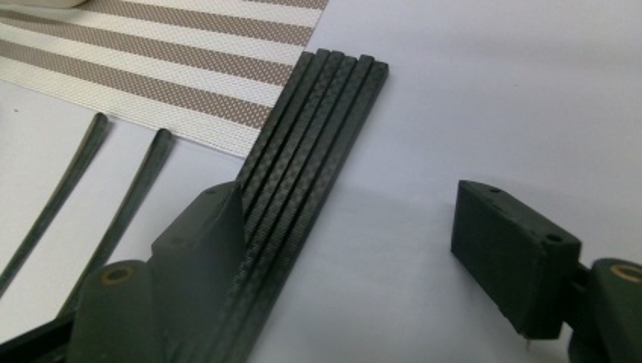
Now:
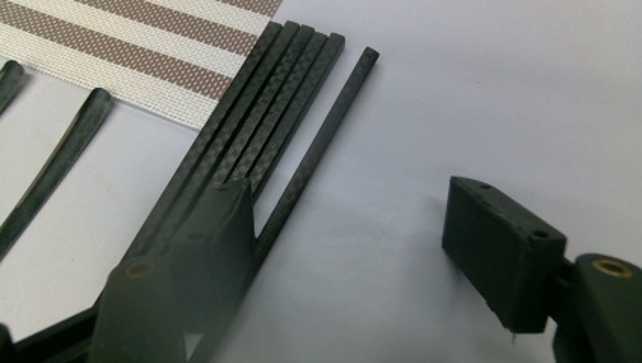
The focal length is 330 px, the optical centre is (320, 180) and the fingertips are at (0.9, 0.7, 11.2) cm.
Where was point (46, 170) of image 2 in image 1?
[126, 201]
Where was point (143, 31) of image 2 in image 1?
[196, 74]
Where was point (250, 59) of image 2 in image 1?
[287, 89]
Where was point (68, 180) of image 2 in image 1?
[142, 209]
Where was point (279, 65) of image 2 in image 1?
[312, 92]
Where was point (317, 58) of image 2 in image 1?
[348, 80]
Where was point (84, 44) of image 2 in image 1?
[150, 92]
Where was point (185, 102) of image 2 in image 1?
[232, 133]
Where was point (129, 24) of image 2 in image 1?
[185, 70]
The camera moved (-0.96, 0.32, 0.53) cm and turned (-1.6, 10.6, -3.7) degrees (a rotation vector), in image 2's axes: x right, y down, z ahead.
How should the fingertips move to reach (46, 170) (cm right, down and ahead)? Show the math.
Same point in image 1: (126, 201)
Lens distortion: small, but the parallax is too slight for a reliable depth
Estimated depth: about 11.9 cm
Right of the camera = (x - centre x) * depth / focal length = (46 - 320) * 11.9 / 330 = -9.9 cm
Down from the camera = (y - centre y) * depth / focal length = (170 - 180) * 11.9 / 330 = -0.4 cm
From the fingertips = (right, down, depth) - fingertips = (-9.9, -0.4, 11.9) - (0.9, 0.7, 11.2) = (-10.8, -1.1, 0.7) cm
Between the fingers? no
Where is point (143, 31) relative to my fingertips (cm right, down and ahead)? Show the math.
Same point in image 1: (196, 74)
Lens distortion: small
Without the rotation = (196, 74) rotated by (1.6, -10.6, 3.7) degrees = (127, 43)
Parallax in x = 127 - 143 = -16 px
Pixels from centre = 127 - 320 = -193 px
Depth = (focal length * move right - pixels from centre * move ahead) / parallax = (330 * (-0.96) - (-193) * 0.53) / (-16) = (-316.8 - (-102.29)) / (-16) = -214.51 / (-16) = 13.4 cm
Right of the camera = (x - centre x) * depth / focal length = (143 - 320) * 13.4 / 330 = -7.2 cm
Down from the camera = (y - centre y) * depth / focal length = (31 - 180) * 13.4 / 330 = -6.1 cm
From the fingertips = (right, down, depth) - fingertips = (-7.2, -6.1, 13.4) - (0.9, 0.7, 11.2) = (-8.1, -6.8, 2.2) cm
Between the fingers? no
